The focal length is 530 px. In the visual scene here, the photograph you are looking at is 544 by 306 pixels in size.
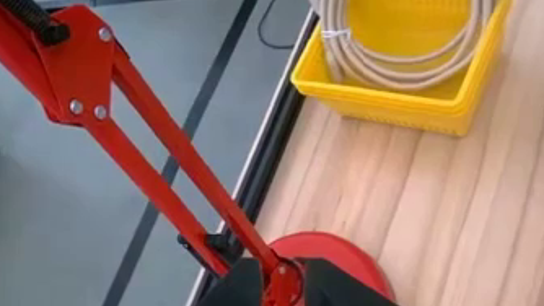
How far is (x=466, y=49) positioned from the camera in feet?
1.385

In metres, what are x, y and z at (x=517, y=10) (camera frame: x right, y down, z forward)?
(0.212, -0.123, 0.482)

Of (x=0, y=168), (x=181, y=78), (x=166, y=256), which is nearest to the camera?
(x=166, y=256)

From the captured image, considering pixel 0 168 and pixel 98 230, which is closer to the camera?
pixel 98 230

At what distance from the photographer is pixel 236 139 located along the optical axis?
177.4 centimetres

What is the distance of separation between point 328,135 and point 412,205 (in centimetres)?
11.5

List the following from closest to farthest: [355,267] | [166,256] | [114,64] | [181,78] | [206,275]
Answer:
[114,64], [355,267], [206,275], [166,256], [181,78]

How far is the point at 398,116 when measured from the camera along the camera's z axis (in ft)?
1.460

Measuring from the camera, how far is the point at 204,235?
31.0cm

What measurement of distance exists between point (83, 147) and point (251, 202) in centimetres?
186.0

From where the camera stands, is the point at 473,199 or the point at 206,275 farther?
the point at 206,275

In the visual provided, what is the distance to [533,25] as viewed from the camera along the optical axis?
46.7cm

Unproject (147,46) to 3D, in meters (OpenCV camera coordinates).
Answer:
(-0.546, -0.460, 2.301)

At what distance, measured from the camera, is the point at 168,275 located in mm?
1639

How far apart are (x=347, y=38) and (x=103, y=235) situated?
5.292ft

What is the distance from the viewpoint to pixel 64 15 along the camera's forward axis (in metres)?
0.224

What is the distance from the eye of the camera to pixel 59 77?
0.224 metres

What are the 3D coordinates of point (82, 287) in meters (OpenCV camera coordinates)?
(-0.679, 0.480, 1.810)

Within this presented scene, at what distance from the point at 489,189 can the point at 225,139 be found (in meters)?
1.425

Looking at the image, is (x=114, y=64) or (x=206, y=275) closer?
(x=114, y=64)

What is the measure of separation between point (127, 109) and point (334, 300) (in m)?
2.159

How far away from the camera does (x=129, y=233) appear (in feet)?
5.962

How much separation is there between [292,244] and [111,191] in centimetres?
165.2
